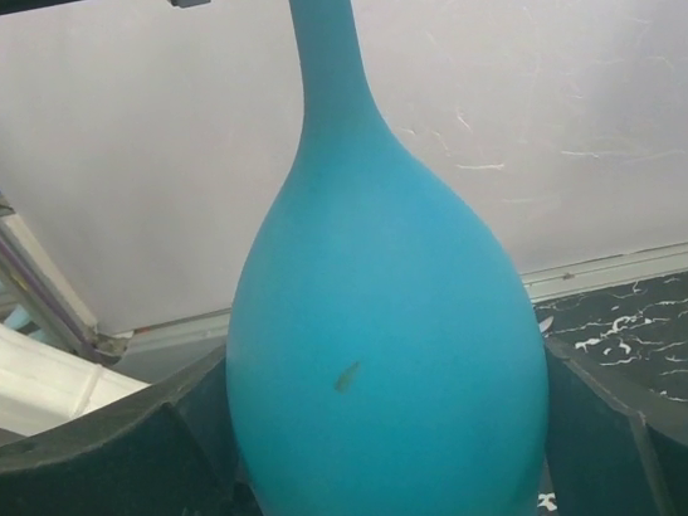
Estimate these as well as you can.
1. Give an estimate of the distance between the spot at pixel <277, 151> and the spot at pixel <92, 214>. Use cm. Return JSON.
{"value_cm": 23.3}
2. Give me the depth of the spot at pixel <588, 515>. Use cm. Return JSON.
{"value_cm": 9.2}
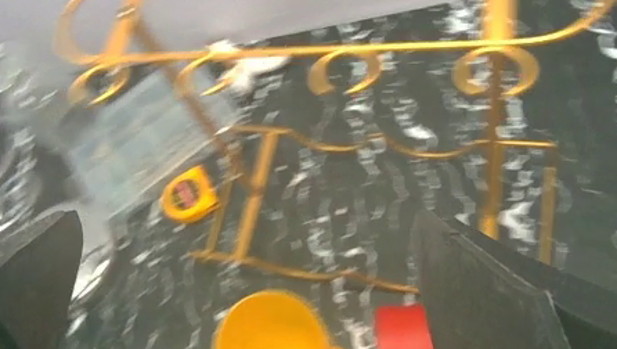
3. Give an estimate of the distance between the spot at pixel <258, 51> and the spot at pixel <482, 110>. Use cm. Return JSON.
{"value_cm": 26.7}
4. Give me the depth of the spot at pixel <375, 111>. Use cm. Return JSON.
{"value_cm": 69.5}
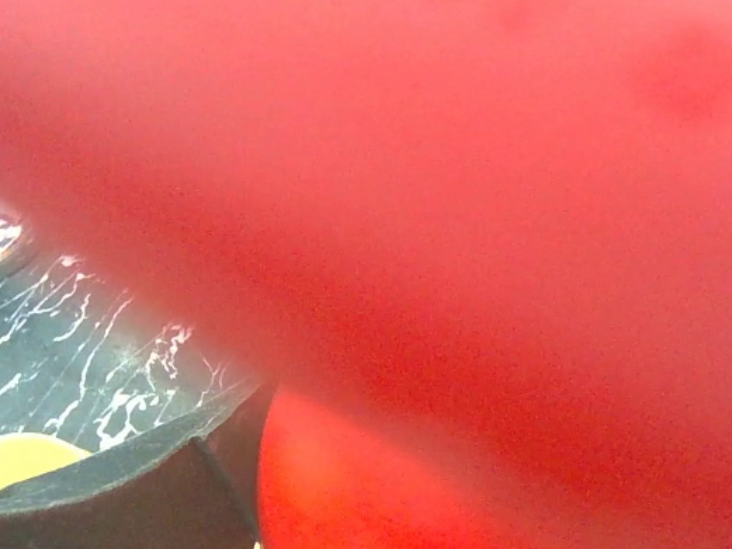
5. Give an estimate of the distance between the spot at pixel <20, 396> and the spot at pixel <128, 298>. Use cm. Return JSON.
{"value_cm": 9.4}
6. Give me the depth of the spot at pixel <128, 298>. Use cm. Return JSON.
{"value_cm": 46.6}
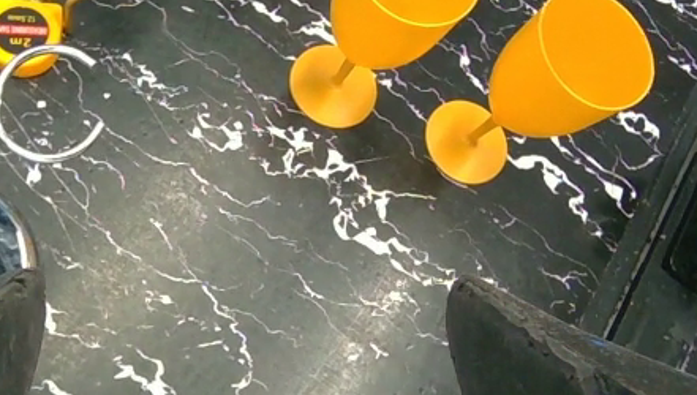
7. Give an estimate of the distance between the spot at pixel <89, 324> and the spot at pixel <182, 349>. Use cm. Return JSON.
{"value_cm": 6.7}
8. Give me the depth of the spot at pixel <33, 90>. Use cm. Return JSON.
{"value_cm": 48.5}
